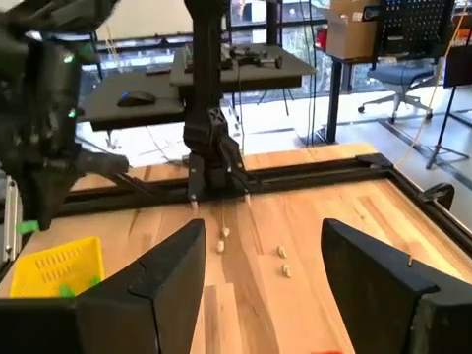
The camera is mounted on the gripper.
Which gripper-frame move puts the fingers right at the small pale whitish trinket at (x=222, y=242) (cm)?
Left by 3.7 cm, down by 23.7 cm and forward by 36.8 cm
